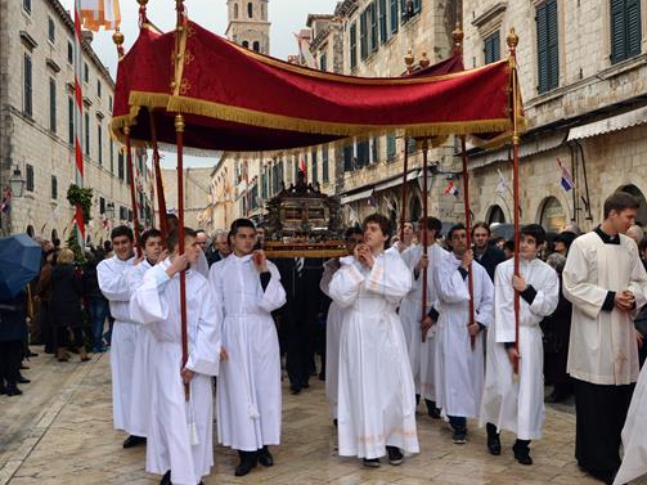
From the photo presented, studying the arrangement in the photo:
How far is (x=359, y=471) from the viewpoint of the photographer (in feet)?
19.1

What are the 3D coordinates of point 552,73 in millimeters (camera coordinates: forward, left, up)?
(15945, -4940, 3633)

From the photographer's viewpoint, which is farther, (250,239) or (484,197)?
(484,197)

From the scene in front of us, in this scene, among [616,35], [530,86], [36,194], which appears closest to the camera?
[616,35]

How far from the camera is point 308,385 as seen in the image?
963 centimetres

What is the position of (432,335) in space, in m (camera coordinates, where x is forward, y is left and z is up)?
(7.59, -1.12, -0.95)

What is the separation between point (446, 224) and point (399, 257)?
12756 mm

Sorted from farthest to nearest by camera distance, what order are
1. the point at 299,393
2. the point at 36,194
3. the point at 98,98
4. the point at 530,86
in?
the point at 98,98 > the point at 36,194 > the point at 530,86 > the point at 299,393

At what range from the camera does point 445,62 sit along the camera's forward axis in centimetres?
731

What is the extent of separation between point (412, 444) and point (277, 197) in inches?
132

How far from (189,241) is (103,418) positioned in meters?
3.44

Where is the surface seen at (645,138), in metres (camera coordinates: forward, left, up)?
(13.05, -5.71, 1.85)

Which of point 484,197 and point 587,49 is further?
point 484,197

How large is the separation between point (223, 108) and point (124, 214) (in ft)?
131

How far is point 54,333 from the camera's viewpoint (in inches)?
492

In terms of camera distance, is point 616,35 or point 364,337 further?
point 616,35

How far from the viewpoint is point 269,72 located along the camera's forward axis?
19.1 feet

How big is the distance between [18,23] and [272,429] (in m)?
20.2

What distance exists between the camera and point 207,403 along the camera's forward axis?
5452 millimetres

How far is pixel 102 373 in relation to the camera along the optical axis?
11.2 m

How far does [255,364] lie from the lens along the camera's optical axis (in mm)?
6081

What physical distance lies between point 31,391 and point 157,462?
5245mm

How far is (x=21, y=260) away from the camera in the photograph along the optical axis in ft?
30.6
